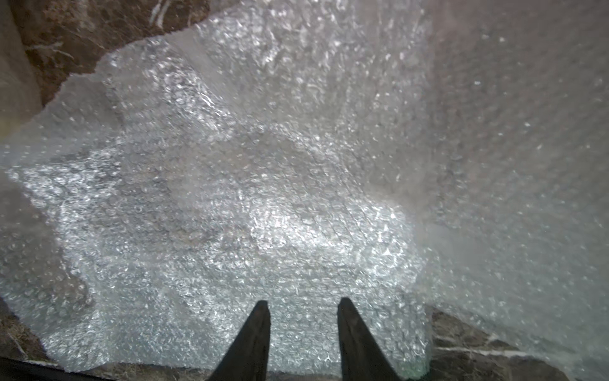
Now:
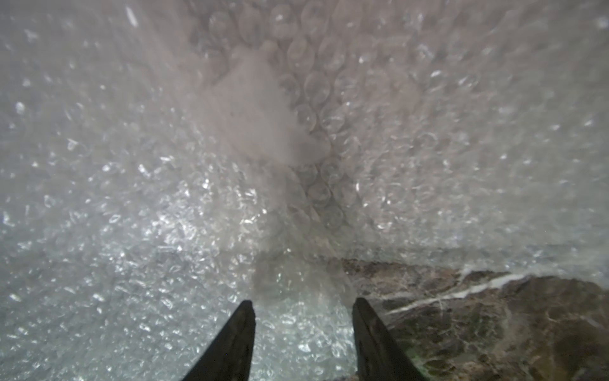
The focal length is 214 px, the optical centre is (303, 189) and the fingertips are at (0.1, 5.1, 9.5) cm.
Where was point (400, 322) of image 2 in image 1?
[442, 357]
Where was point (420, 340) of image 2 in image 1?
[450, 374]
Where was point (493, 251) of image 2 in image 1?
[511, 331]
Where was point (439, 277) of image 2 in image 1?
[474, 336]
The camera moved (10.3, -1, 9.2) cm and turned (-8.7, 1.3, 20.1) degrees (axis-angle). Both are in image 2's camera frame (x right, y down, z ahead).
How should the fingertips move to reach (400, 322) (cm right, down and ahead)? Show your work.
Match in image 1: (442, 357)
Lens distortion: small
With the camera's turn undone = (442, 357) rotated by (8.7, -1.3, -20.1) degrees = (464, 259)
Shift in x = 464 - 400 = 64 px
Pixels from centre = 464 - 303 = 161 px
Depth = (focal length * move right - pixels from centre * move ahead) / shift = (214 * 10.3 - 161 * 9.2) / 64 = (2204.2 - 1481.2) / 64 = 723 / 64 = 11.3 cm
Right of the camera ≈ 5.1 cm
Down from the camera ≈ 6.6 cm
From the fingertips = (right, down, depth) - fingertips = (5.1, 6.6, 11.3) - (0.1, 5.1, 9.5) = (5.0, 1.5, 1.8) cm
Would closing now pinch that exact spot? no
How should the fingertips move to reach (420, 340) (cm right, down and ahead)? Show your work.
Match in image 1: (450, 374)
Lens distortion: small, but non-square pixels can throw off triangulation
Estimated depth ≈ 12.5 cm
Right of the camera ≈ 6.9 cm
Down from the camera ≈ 8.3 cm
From the fingertips = (right, down, depth) - fingertips = (6.9, 8.3, 12.5) - (0.1, 5.1, 9.5) = (6.8, 3.2, 3.0) cm
Would closing now pinch that exact spot? no
